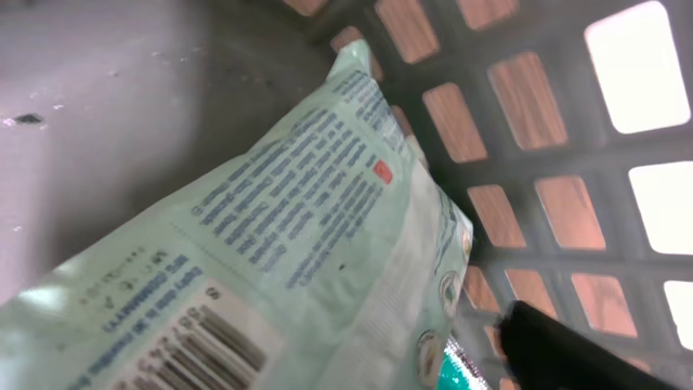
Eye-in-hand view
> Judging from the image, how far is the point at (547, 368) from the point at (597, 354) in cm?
1.6 centimeters
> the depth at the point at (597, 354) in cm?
6.4 centimeters
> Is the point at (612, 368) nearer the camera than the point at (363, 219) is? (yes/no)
yes
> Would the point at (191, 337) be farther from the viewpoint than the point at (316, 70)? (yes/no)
no
